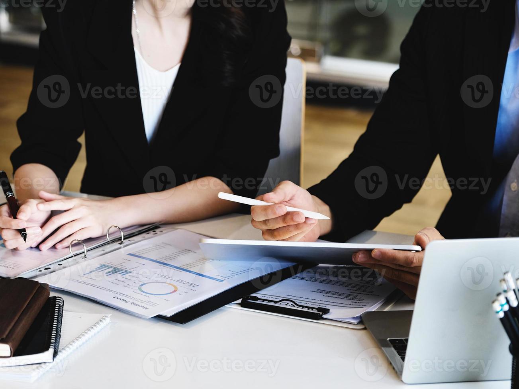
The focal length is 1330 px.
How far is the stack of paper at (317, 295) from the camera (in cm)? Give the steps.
Edges: (240, 304), (394, 287)
Physical span: about 21.7 cm
Span in pixels = sqrt((394 - 240)^2 + (304 - 287)^2) = 155 px
Distance from the camera = focal length * physical span / span in pixels = 1330 * 21.7 / 155 = 186.2 cm
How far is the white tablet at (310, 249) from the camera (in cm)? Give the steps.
Edges: (199, 244), (420, 251)
Physical span: about 30.4 cm
Span in pixels = sqrt((420 - 199)^2 + (251 - 244)^2) = 221 px
Distance from the camera = focal length * physical span / span in pixels = 1330 * 30.4 / 221 = 183.0 cm
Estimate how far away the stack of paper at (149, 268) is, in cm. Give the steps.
Edges: (40, 279), (288, 265)
Physical span: about 34.8 cm
Span in pixels = sqrt((288 - 40)^2 + (279 - 265)^2) = 248 px
Distance from the camera = focal length * physical span / span in pixels = 1330 * 34.8 / 248 = 186.6 cm
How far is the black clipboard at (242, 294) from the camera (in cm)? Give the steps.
Edges: (168, 320), (313, 265)
Physical span: about 21.1 cm
Span in pixels = sqrt((313 - 168)^2 + (320 - 265)^2) = 155 px
Distance from the camera = focal length * physical span / span in pixels = 1330 * 21.1 / 155 = 181.1 cm
